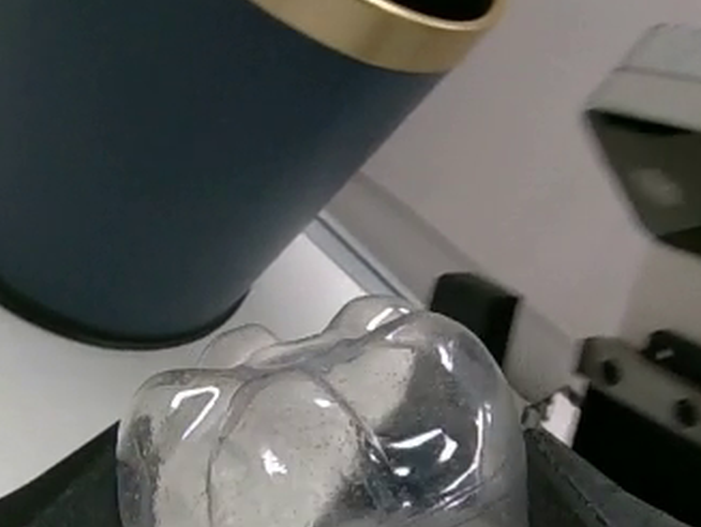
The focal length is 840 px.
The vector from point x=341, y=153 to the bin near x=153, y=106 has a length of 0.091 m.
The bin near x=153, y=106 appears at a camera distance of 0.373 m.
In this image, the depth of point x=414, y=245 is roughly 0.729 m.
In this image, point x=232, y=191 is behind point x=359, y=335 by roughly 0.278 m.
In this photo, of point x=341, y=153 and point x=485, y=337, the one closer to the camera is point x=485, y=337.
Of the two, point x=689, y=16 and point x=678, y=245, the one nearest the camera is point x=678, y=245.
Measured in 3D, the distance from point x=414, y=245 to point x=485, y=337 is 0.544 m.
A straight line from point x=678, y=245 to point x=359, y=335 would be 0.081 m long.
